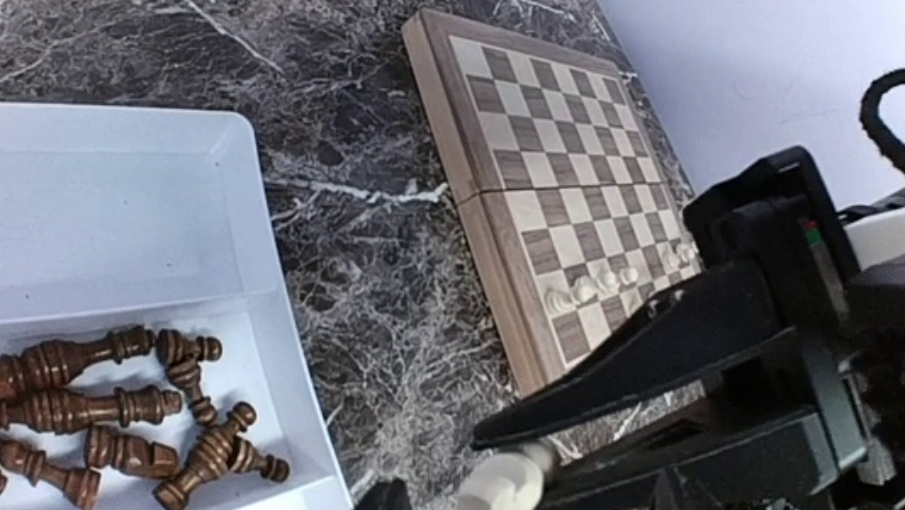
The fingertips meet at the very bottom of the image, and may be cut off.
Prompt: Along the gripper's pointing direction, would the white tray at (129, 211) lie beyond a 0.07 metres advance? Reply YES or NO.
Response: YES.

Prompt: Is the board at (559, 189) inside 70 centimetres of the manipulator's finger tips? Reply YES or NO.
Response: YES.

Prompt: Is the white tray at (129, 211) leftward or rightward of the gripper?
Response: Left.

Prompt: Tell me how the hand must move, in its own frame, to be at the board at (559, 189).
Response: 0.024 metres right, 0.083 metres down and 0.334 metres forward.

